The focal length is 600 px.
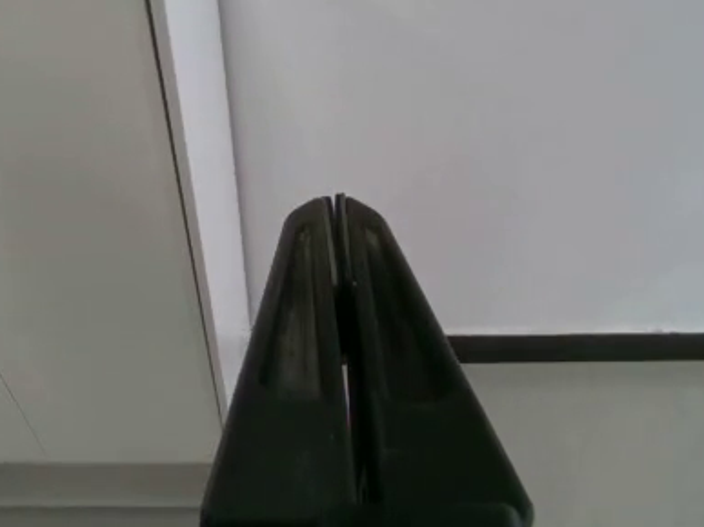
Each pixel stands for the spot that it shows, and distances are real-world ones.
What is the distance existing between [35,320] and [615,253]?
0.884 metres

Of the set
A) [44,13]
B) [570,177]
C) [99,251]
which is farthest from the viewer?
[570,177]

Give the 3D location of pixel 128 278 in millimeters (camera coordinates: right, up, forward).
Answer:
(-267, -18, 687)

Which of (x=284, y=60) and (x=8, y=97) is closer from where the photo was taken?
(x=8, y=97)

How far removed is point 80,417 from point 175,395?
6.54 inches

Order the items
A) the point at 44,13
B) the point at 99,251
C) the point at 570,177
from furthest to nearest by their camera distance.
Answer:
the point at 570,177 → the point at 99,251 → the point at 44,13

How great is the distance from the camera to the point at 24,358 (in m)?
0.773

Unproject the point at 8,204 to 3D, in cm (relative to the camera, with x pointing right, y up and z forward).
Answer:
(-36.5, 6.3, 59.6)

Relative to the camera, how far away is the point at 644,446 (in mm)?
1049

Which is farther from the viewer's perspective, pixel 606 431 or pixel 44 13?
pixel 606 431

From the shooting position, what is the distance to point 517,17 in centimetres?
72.2

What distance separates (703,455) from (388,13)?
883 mm

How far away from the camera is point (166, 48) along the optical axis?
0.504 meters

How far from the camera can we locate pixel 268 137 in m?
0.806

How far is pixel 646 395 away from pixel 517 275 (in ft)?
1.072

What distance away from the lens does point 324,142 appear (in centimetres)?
82.2

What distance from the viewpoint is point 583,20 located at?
2.405 feet

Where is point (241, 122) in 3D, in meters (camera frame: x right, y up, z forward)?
(-0.150, 0.190, 0.785)

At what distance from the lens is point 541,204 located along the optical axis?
0.930 meters

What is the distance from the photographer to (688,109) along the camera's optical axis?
0.828 metres

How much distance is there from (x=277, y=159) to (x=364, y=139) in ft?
0.410

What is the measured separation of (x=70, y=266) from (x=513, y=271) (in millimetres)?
702

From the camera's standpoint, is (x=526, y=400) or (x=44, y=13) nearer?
(x=44, y=13)
